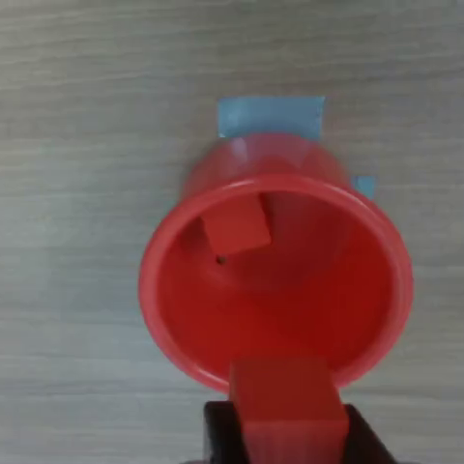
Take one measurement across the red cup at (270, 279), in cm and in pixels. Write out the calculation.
Real size ≈ 9.2 cm
Endpoints: (181, 369), (358, 192)
Apparent size = √((358 - 181)² + (369 - 192)²) = 250 px
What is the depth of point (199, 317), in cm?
25.0
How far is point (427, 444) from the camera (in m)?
0.33
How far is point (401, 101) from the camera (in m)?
0.24
